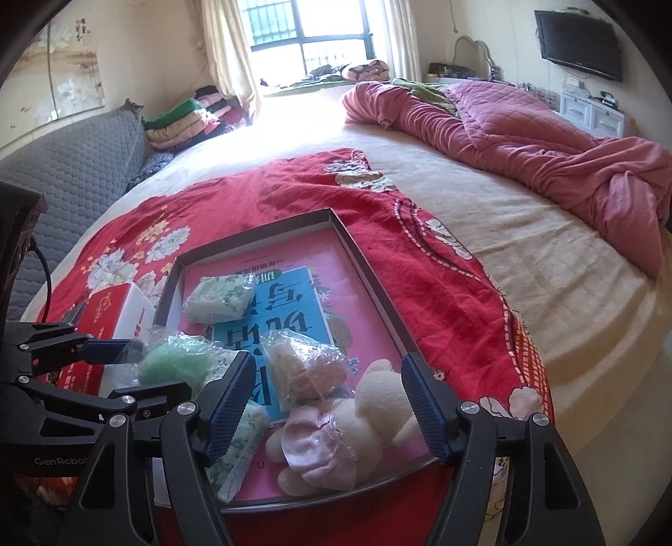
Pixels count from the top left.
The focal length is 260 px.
Prompt: For this photo, is the surface at [258, 94] or the surface at [337, 119] closer to the camera?
[A] the surface at [258, 94]
[B] the surface at [337, 119]
Response: [B] the surface at [337, 119]

Prompt: Depth estimate for the surface at [378, 293], please.
[A] 0.226 m
[B] 0.436 m
Response: [A] 0.226 m

Prompt: What depth does the camera see the surface at [486, 217] at?
[A] 0.048 m
[B] 0.171 m
[C] 0.090 m
[D] 0.323 m
Response: [D] 0.323 m

Prompt: In terms of distance from the camera, does the surface at [547, 363] exceed the surface at [382, 190]?
[A] No
[B] Yes
Response: [A] No

Prompt: How far into the scene is the surface at [356, 348], counting from the camera?
[A] 0.211 m
[B] 0.070 m
[C] 0.121 m
Response: [A] 0.211 m

Prompt: The surface at [382, 190] from the surface at [258, 94], distance?
[A] 4.393 m
[B] 8.049 m
[C] 2.397 m
Response: [C] 2.397 m

Prompt: Estimate the distance that separates the surface at [356, 348] and the surface at [547, 363].
[A] 0.745 m
[B] 0.360 m
[C] 0.174 m
[D] 1.543 m
Response: [C] 0.174 m

